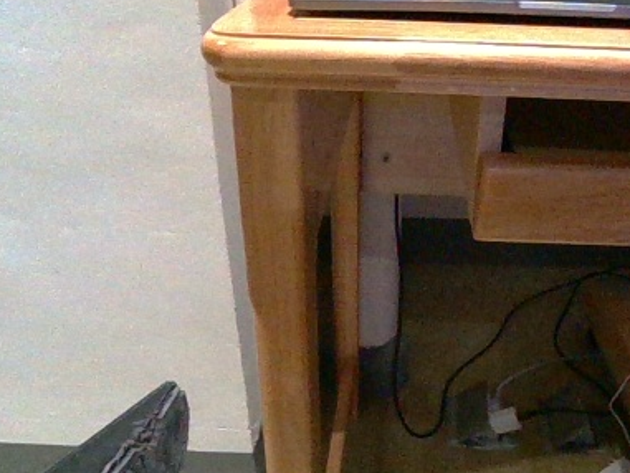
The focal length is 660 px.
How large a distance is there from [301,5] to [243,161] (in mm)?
89

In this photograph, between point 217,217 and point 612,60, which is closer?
point 612,60

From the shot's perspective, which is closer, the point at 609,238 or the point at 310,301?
the point at 609,238

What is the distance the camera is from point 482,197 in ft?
1.163

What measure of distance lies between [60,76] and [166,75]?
10.3 cm

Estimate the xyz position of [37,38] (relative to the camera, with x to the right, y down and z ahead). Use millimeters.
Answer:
(-258, -184, 658)

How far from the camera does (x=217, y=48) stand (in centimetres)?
33.6

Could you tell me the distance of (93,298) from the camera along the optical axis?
31.28 inches

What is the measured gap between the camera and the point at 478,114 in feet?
1.134

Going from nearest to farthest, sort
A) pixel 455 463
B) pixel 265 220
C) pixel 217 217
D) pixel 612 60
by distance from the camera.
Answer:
pixel 612 60 < pixel 265 220 < pixel 217 217 < pixel 455 463

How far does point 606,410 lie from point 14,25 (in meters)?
0.995

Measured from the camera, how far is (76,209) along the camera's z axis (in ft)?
2.424

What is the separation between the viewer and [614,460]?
0.957m

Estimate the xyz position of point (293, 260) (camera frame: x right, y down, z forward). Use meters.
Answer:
(-0.012, 0.015, 0.405)

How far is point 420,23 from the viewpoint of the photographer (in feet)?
1.143

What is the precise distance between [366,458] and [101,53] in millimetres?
679

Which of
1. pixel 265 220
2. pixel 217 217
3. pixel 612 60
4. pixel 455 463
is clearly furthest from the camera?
pixel 455 463

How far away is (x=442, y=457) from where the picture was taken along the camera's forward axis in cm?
99.5

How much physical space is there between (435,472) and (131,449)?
969 millimetres

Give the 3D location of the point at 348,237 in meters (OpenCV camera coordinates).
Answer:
(0.047, 0.002, 0.918)

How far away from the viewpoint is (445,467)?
97.6 centimetres

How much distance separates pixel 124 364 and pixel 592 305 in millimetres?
836

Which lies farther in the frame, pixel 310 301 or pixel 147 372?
pixel 147 372
